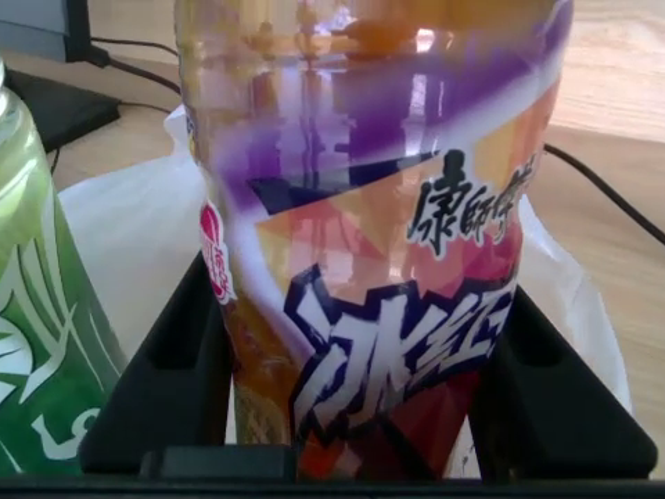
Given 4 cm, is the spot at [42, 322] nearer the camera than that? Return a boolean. False
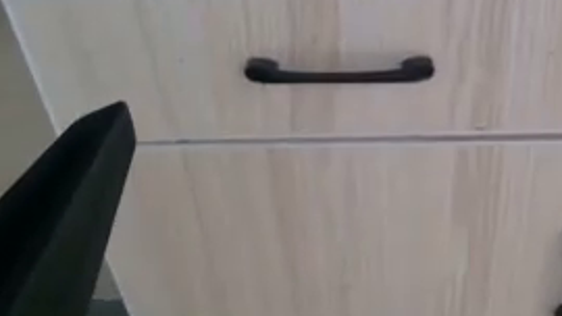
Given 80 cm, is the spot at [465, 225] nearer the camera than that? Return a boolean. True
